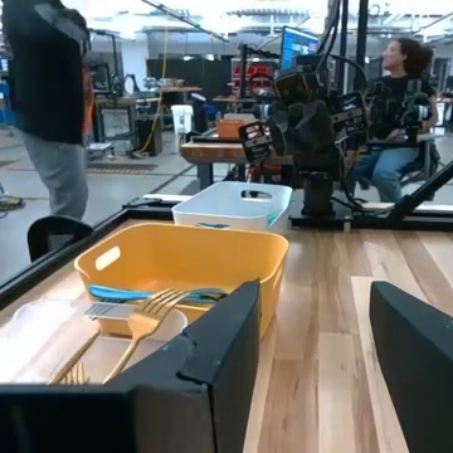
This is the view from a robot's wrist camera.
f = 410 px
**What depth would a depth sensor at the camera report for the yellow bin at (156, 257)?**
The yellow bin at (156, 257) sits about 52.2 centimetres away.

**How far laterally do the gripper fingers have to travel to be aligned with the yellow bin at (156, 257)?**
Probably 17.4 centimetres to the left.

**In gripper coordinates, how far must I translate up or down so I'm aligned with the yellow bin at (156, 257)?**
The up/down move of the end effector in its own frame that lines it up with the yellow bin at (156, 257) is 15.6 centimetres down.

